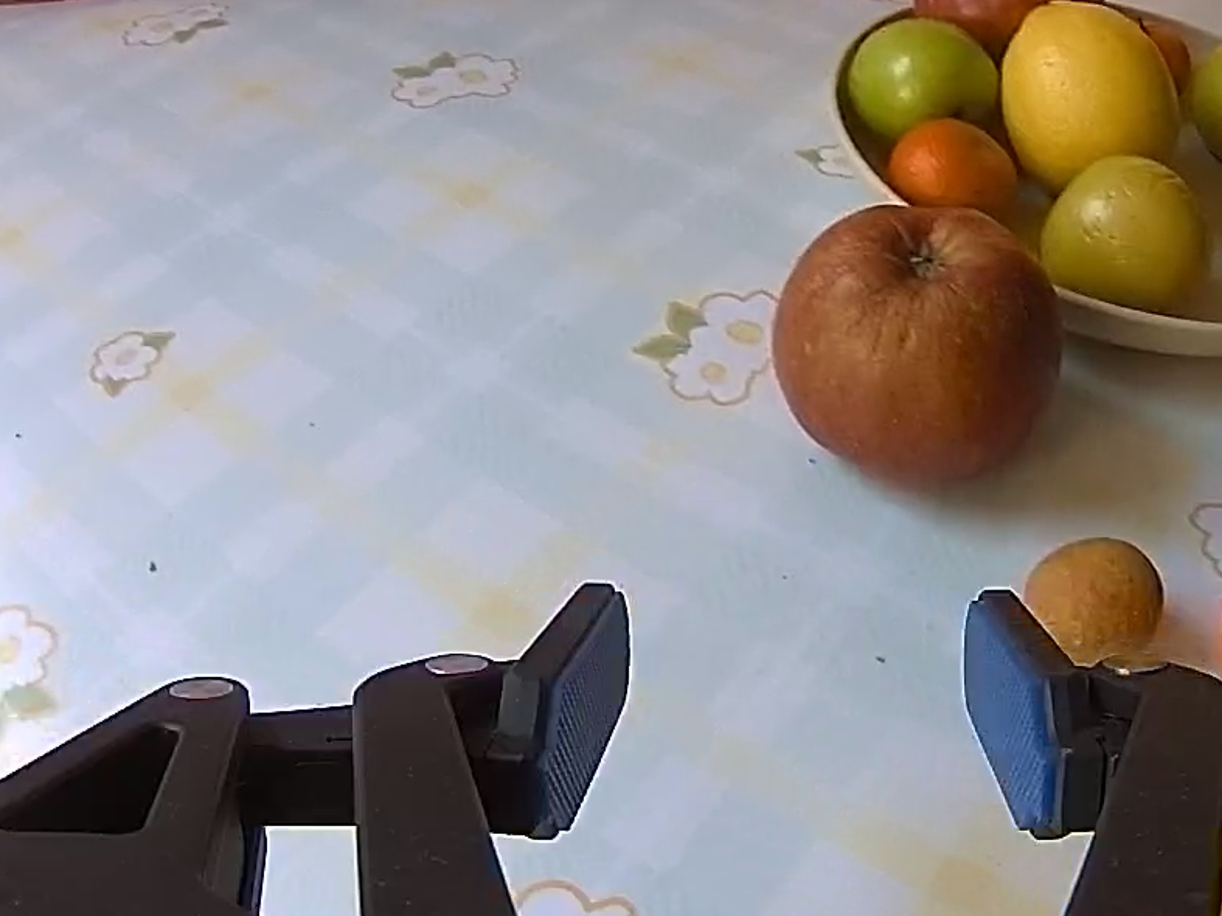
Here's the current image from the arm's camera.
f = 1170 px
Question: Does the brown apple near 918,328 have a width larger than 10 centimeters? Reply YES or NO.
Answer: NO

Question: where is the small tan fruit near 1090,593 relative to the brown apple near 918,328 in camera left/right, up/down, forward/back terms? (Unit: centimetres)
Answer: 3.4 centimeters right, then 5.3 centimeters down, then 1.7 centimeters back

